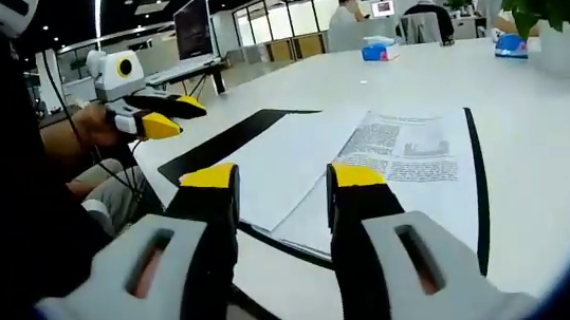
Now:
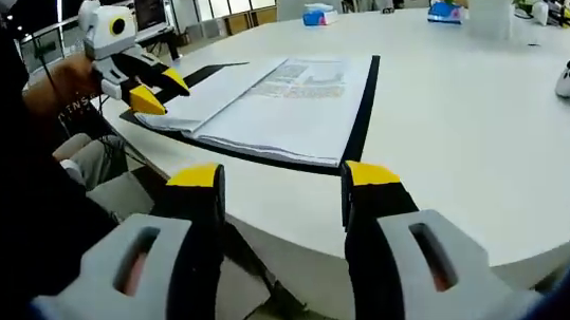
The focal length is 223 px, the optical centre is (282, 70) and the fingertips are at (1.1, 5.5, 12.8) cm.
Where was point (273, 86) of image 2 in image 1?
[367, 159]
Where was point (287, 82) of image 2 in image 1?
[383, 154]
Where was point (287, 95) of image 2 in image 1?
[390, 176]
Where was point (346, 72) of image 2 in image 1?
[449, 137]
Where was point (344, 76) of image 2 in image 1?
[450, 145]
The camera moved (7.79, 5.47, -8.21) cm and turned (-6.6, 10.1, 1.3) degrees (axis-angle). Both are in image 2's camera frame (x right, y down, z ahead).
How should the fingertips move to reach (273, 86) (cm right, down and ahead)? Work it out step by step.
Match in image 1: (367, 159)
Lens distortion: too large to triangulate
Depth by eye ≈ 37.2 cm
Right of the camera = (x - centre x) · depth / focal length = (273 - 282) · 37.2 / 223 = -1.5 cm
Down from the camera = (y - centre y) · depth / focal length = (86 - 70) · 37.2 / 223 = 2.7 cm
Offset = (right, down, depth) - fingertips = (-1.5, 2.7, 37.2) - (1.1, 5.5, 12.8) = (-2.6, -2.8, 24.4) cm
Between the fingers? no
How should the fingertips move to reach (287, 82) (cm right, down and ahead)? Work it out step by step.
Match in image 1: (383, 154)
Lens distortion: too large to triangulate
Depth by eye ≈ 37.0 cm
Right of the camera = (x - centre x) · depth / focal length = (287 - 282) · 37.0 / 223 = 0.8 cm
Down from the camera = (y - centre y) · depth / focal length = (82 - 70) · 37.0 / 223 = 2.0 cm
Offset = (right, down, depth) - fingertips = (0.8, 2.0, 37.0) - (1.1, 5.5, 12.8) = (-0.3, -3.5, 24.2) cm
Between the fingers? no
